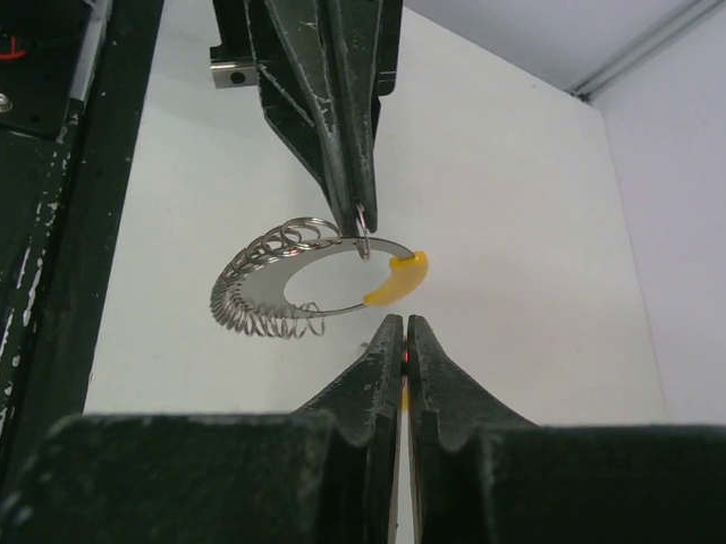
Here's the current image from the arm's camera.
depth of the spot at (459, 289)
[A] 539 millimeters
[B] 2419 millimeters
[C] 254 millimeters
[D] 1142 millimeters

[A]

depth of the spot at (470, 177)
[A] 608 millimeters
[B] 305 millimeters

[A]

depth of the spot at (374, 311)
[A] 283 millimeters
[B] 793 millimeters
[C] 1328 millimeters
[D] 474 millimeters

[D]

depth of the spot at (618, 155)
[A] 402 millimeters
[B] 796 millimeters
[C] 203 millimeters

[B]

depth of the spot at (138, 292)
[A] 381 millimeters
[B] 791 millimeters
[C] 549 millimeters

[A]

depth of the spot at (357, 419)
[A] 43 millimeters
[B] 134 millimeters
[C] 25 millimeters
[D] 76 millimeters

[D]

